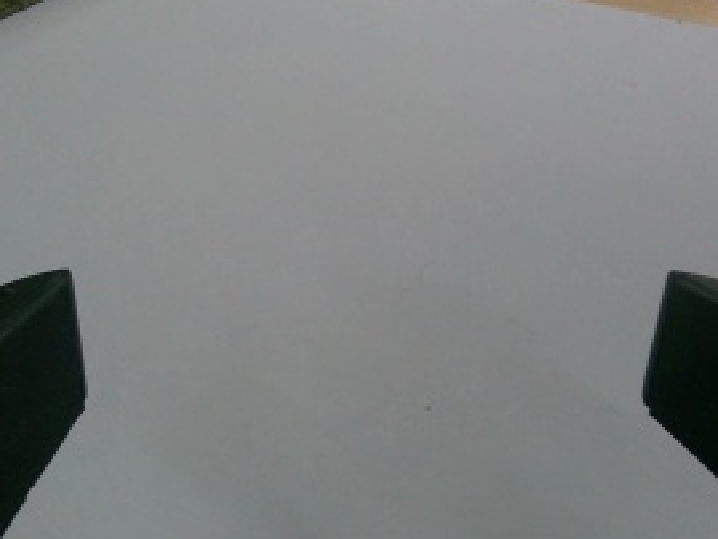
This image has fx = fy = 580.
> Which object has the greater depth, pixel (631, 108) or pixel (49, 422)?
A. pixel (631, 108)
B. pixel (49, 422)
A
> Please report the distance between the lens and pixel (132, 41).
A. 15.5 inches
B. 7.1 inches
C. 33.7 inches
A
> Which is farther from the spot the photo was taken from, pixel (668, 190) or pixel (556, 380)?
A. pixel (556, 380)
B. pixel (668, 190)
B
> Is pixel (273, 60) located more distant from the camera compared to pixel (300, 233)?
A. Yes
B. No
A
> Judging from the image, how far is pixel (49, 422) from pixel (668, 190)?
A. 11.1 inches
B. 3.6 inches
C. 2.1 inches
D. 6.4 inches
A
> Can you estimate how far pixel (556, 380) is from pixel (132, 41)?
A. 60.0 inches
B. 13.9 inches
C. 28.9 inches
B
